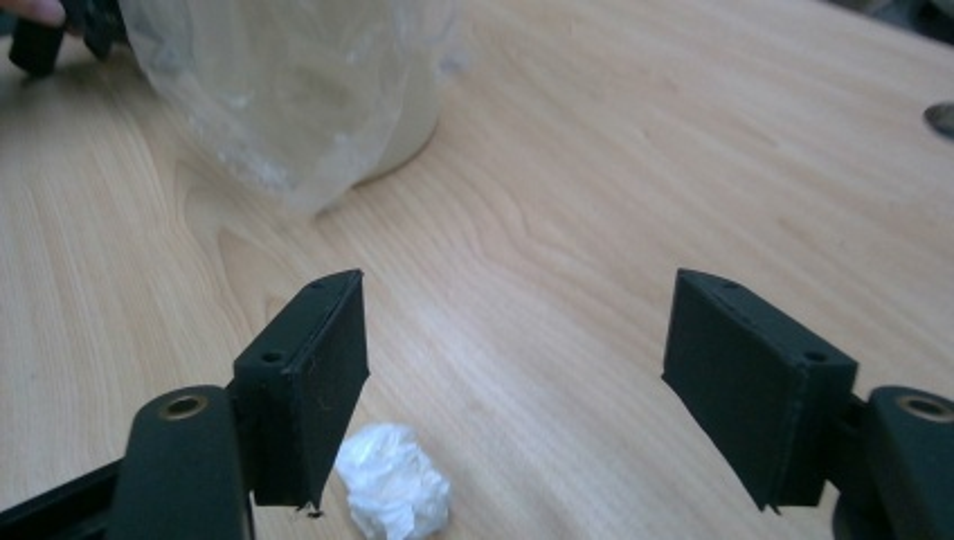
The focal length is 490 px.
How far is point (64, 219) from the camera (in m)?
0.259
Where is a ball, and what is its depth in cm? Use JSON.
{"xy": [394, 482], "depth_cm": 15.1}
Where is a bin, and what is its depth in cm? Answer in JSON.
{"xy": [302, 91], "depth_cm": 21.4}
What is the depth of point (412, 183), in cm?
26.9
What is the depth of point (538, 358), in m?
0.203
